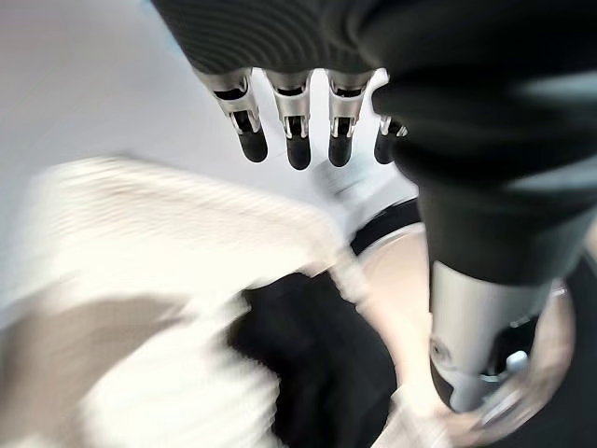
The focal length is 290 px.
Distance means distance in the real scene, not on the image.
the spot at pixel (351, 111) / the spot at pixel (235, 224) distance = 217 mm
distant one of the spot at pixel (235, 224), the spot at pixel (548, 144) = the spot at pixel (235, 224)
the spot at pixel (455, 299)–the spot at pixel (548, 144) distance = 44 mm
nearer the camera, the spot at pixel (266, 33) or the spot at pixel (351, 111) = the spot at pixel (266, 33)
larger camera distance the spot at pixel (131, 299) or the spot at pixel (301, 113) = the spot at pixel (131, 299)
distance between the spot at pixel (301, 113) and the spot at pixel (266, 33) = 88 mm
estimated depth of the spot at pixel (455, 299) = 79 mm
